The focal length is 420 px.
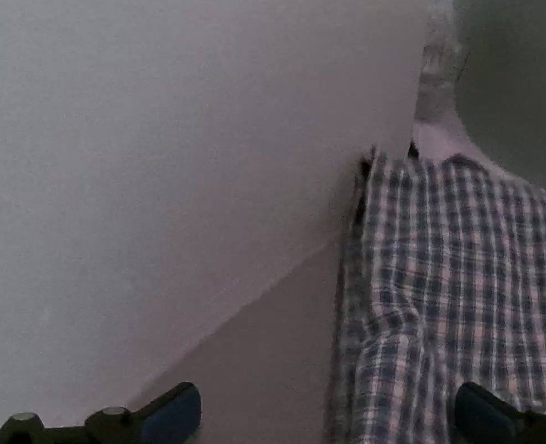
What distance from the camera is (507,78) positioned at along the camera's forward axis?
300mm

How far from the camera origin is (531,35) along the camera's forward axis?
265 mm

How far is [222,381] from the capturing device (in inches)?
7.37

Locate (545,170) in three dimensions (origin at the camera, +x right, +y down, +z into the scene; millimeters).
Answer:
(248, -56, 320)

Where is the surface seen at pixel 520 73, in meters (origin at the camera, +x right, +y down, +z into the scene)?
(0.204, -0.135, 0.291)

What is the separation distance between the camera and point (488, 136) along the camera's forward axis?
0.340 metres

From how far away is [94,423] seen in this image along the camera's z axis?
0.272ft

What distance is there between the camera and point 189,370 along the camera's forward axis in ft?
0.610

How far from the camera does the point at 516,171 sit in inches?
13.43

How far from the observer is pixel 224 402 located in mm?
182

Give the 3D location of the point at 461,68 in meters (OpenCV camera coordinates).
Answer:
(0.157, -0.138, 0.314)

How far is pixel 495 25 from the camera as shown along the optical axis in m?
0.278
